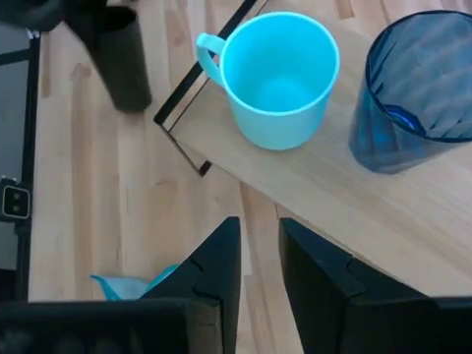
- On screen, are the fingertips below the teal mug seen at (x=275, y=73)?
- Yes.
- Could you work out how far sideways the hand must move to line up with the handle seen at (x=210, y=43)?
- Left 1.2 in.
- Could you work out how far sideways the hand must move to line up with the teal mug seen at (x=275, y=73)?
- Right 1.0 in.
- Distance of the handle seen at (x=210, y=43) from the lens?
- 10.1 in.
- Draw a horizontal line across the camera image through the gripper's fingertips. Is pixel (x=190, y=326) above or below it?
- Below.
